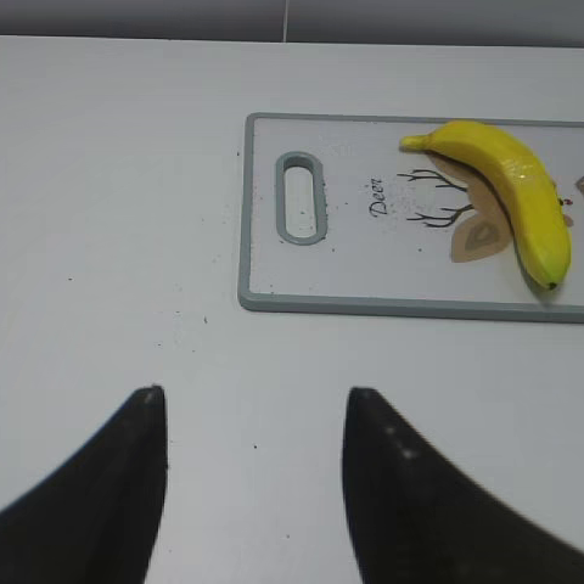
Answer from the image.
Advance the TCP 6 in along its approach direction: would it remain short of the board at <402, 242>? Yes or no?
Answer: yes
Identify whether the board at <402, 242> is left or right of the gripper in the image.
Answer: Confirmed: right.
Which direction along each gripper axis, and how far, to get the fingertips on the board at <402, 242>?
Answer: Move 4.6 in right, 2.6 in down and 13.4 in forward.
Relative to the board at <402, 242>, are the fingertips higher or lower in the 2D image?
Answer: In the 2D image, the fingertips appear lower than the board at <402, 242>.
